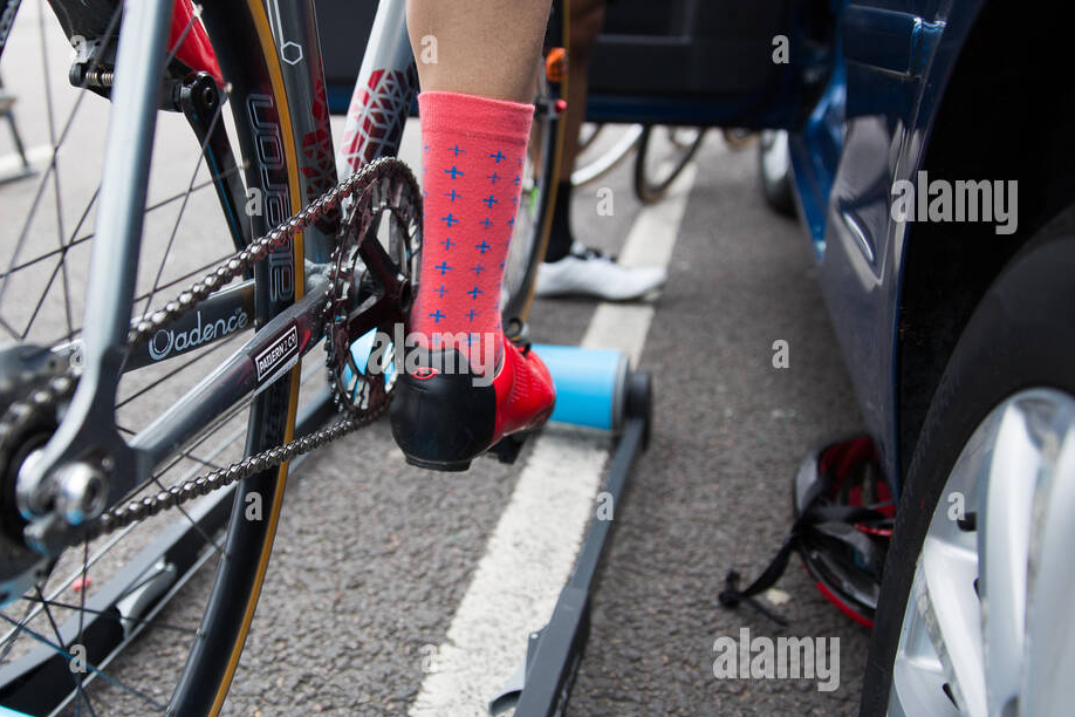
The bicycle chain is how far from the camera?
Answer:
Depth: 72.5 centimetres.
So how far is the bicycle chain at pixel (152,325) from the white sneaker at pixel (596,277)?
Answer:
They're about 129.1 centimetres apart.
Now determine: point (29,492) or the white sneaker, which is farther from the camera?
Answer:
That's the white sneaker.
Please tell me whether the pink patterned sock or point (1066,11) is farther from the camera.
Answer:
That's the pink patterned sock.
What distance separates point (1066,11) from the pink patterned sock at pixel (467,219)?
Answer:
Best guess: 37.7 centimetres.
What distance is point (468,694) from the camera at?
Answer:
The depth is 108.8 centimetres.
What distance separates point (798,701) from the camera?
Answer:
107.2 centimetres or so.
